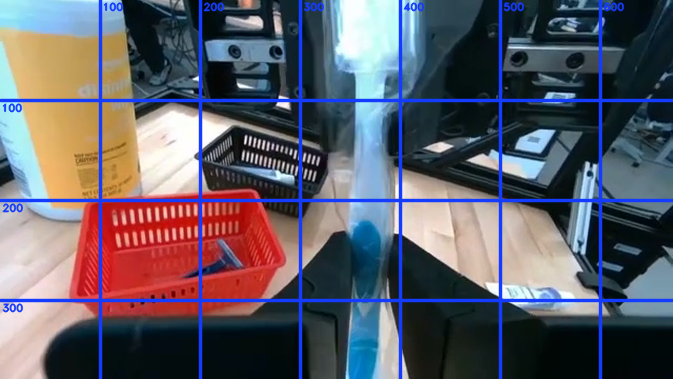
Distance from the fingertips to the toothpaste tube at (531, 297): thirty-seven centimetres.
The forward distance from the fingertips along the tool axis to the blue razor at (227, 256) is twenty centimetres.
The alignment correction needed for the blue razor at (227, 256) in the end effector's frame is twelve centimetres to the left and twelve centimetres down.
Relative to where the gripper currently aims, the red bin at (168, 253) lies eighteen centimetres to the left and twelve centimetres down.
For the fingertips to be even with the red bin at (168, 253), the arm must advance twenty centimetres.
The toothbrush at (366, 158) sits three centimetres from the gripper's fingertips.
